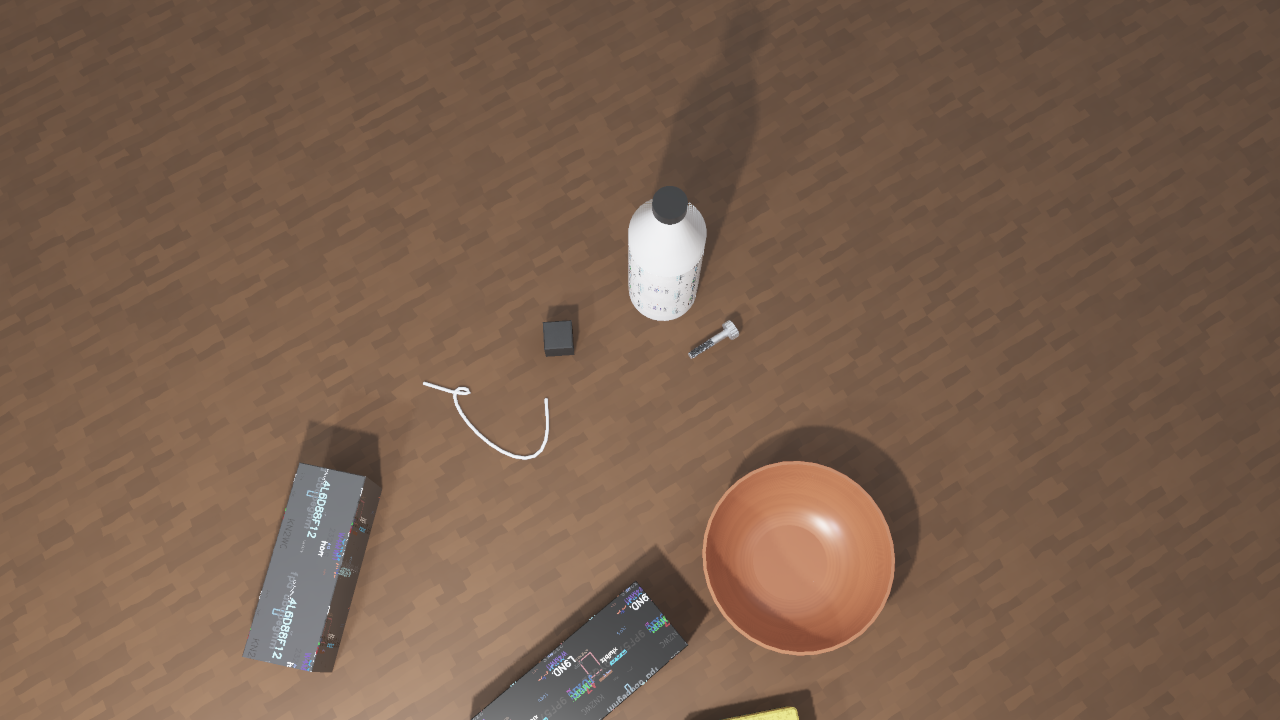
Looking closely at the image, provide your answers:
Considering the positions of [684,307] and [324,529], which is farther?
[684,307]

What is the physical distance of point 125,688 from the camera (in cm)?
104.5

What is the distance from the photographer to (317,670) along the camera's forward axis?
999 millimetres

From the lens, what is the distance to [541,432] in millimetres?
1114

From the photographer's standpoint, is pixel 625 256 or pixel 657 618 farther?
pixel 625 256

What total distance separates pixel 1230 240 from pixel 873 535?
50.6 centimetres

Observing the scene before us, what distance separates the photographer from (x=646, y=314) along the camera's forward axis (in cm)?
114.0

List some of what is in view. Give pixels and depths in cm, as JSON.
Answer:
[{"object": "box", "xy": [313, 569], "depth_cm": 100.5}, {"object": "bottle", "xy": [665, 254], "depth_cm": 98.8}]

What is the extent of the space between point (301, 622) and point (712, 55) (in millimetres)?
717

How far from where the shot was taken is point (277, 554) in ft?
3.307

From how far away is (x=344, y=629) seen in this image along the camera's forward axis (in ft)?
3.481

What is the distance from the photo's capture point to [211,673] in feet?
3.443

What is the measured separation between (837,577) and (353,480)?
0.461m

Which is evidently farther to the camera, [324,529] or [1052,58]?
[1052,58]

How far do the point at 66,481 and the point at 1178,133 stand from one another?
1194mm

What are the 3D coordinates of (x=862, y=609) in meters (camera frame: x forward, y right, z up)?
(1.033, 0.204, -0.228)

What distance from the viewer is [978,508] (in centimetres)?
109.7

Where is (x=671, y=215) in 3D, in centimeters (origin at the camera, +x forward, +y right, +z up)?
(94.3, 2.6, 12.1)
